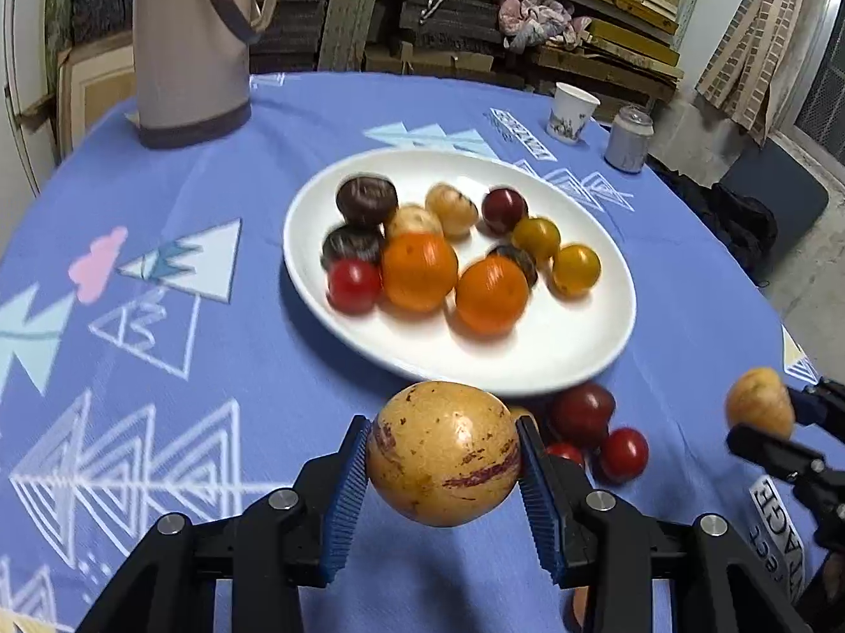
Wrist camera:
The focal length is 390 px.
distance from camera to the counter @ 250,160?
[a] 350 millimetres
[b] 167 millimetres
a
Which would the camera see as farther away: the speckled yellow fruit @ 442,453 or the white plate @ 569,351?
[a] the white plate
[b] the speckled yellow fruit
a
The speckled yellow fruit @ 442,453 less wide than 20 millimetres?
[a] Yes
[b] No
b
